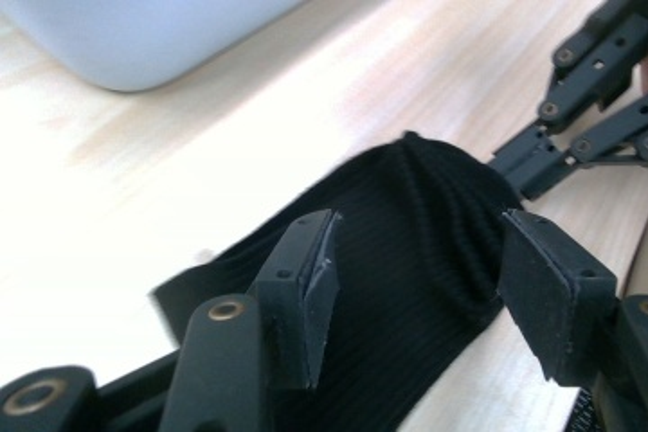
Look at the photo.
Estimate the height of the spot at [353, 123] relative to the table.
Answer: The spot at [353, 123] is 0.0 inches above the table.
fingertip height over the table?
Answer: To bring its tips level with the table, the hand must descend 2.1 inches.
